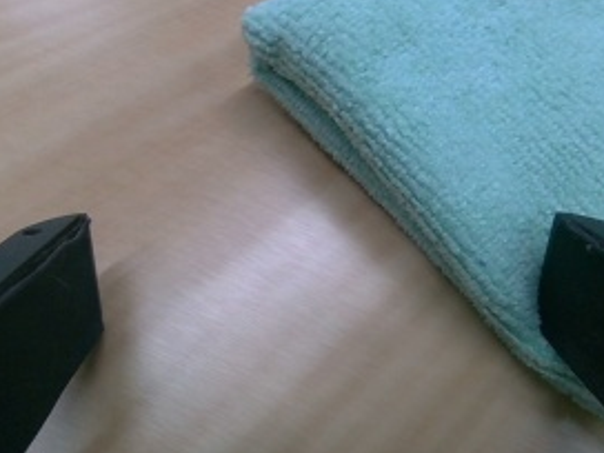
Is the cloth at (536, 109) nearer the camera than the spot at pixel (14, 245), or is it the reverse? spot at pixel (14, 245)
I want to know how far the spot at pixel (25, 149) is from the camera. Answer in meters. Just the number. 0.113
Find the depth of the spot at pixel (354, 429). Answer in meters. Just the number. 0.092
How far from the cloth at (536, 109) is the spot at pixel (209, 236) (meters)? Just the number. 0.076
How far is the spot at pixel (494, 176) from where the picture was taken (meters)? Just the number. 0.098
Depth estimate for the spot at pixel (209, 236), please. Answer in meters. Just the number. 0.107
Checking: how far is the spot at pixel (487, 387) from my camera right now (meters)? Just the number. 0.097
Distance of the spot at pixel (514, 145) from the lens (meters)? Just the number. 0.102
